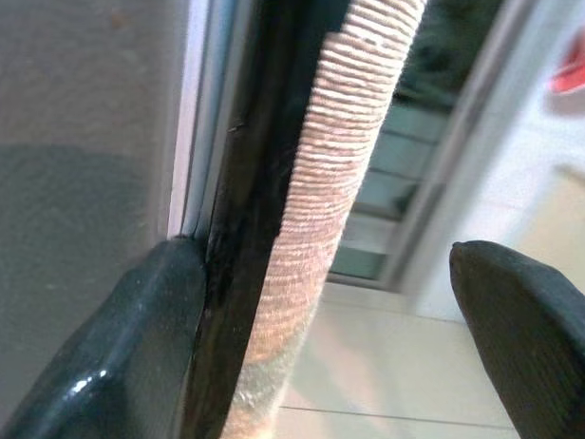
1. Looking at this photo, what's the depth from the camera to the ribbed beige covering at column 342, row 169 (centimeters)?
8.8 cm or so.
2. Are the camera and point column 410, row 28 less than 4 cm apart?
No
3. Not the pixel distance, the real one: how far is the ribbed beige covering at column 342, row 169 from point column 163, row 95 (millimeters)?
42 mm or so.
